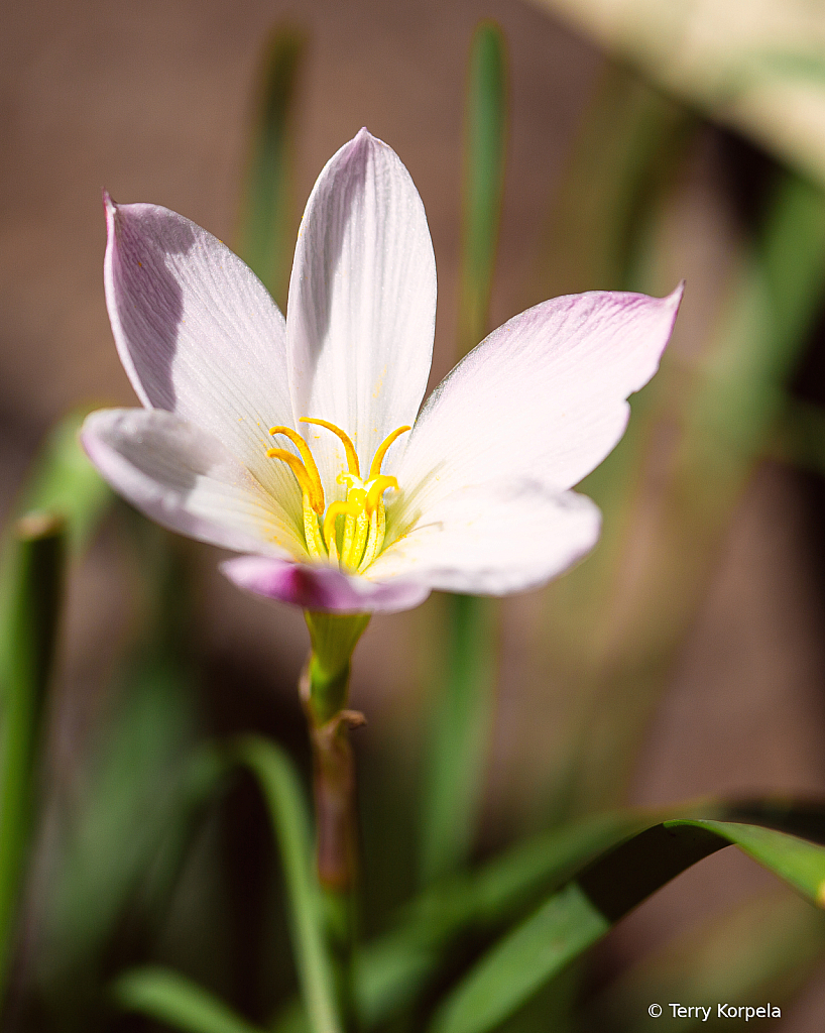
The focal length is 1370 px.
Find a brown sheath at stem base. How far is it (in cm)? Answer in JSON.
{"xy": [334, 794], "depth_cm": 14.9}
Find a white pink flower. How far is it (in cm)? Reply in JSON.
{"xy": [354, 406], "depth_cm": 14.7}
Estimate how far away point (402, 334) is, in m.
0.146
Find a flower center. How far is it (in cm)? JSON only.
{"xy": [351, 509], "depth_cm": 14.4}
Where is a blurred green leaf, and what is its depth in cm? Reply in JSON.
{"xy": [464, 610], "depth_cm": 19.8}
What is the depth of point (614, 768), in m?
0.273
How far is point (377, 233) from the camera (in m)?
0.143
